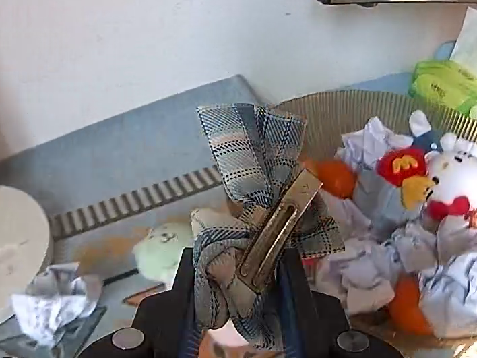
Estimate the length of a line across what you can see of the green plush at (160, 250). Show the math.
Physical span ~ 4.5 cm
Edge pixels: (146, 278), (175, 223)
Span in the image = sqrt((175 - 146)**2 + (278 - 223)**2) = 62 px
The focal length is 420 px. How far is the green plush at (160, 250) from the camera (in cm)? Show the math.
Depth = focal length * physical span / span in the image = 420 * 4.5 / 62 = 30.5 cm
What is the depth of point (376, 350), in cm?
7.3
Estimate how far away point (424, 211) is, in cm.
28.8
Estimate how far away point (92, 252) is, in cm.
30.6
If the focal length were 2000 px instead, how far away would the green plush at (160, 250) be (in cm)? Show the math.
Depth = focal length * physical span / span in the image = 2000 * 4.5 / 62 = 145.2 cm
